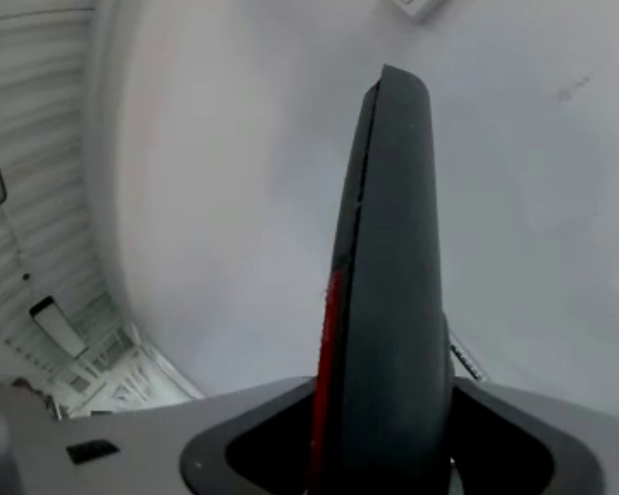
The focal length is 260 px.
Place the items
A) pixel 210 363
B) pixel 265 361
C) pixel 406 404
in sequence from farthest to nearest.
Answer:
pixel 210 363, pixel 265 361, pixel 406 404

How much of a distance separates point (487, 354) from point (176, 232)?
1.197 metres

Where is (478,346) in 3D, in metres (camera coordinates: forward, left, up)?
(0.518, -0.404, -0.251)

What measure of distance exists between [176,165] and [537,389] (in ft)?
4.418

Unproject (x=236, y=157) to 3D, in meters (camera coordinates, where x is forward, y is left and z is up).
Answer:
(0.727, 0.208, 0.245)

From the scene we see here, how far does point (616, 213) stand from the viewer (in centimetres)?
24.4

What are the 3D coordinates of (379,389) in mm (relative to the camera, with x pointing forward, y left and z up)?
(79, -21, -49)

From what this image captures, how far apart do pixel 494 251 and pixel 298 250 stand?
49.8 centimetres

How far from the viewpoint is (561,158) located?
0.286 meters

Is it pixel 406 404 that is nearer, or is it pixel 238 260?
pixel 406 404

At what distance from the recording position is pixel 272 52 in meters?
0.539

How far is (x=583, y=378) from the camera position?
0.368m

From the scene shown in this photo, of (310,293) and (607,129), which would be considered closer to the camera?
(607,129)

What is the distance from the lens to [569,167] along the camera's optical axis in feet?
0.921

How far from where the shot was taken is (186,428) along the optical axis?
64 mm

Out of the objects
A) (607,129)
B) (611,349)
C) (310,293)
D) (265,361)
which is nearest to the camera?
(607,129)

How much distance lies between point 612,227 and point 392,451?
546 millimetres

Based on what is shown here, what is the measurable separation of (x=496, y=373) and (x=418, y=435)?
0.687m

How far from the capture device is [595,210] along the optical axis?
0.887 feet

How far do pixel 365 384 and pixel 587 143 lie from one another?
50.4 centimetres

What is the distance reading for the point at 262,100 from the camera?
1.995 ft

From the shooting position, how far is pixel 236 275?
0.963 meters
